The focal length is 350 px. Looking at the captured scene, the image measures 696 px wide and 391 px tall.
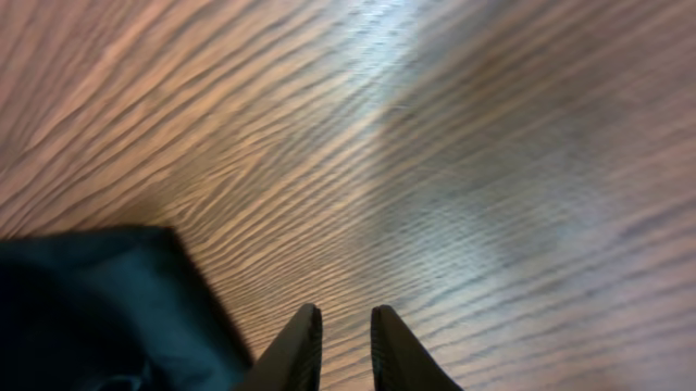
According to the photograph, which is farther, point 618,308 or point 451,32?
point 618,308

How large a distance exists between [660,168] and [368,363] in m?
0.154

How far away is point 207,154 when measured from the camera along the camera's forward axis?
159mm

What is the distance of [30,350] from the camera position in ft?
0.725

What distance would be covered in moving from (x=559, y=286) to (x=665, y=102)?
0.076 m

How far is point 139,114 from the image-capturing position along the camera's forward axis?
15.8 centimetres

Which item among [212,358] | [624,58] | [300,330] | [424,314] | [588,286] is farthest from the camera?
[212,358]

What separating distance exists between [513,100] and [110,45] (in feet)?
0.532

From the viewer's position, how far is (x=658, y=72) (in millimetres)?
106

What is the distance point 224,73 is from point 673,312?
0.200 meters

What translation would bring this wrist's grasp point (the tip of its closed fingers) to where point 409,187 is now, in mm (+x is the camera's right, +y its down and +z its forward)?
(26, -38, 47)

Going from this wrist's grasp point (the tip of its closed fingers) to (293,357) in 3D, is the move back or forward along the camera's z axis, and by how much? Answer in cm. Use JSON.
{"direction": "back", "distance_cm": 3.1}

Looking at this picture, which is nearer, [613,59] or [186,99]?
[613,59]

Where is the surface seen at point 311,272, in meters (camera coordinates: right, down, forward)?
(-0.016, 0.038, 0.172)

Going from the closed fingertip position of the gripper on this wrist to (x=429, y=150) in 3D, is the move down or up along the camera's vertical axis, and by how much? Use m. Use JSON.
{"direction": "up", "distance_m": 0.051}

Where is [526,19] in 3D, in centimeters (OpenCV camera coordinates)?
(5.7, -5.5, 10.9)

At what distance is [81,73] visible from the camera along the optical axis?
0.515 feet

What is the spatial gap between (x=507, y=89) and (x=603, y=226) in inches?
2.50

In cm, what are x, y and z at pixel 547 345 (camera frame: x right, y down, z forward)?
(9.1, 6.8, 15.7)

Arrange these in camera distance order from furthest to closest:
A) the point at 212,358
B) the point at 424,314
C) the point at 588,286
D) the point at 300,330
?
the point at 212,358 > the point at 424,314 > the point at 588,286 > the point at 300,330

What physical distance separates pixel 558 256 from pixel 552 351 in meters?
0.051

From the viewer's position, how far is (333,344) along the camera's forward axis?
0.622 feet

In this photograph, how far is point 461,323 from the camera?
163mm

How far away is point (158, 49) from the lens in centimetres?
14.3

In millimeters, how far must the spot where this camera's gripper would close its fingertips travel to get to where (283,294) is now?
95

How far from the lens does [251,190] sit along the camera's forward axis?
16.1 cm

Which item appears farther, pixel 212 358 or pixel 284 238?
pixel 212 358
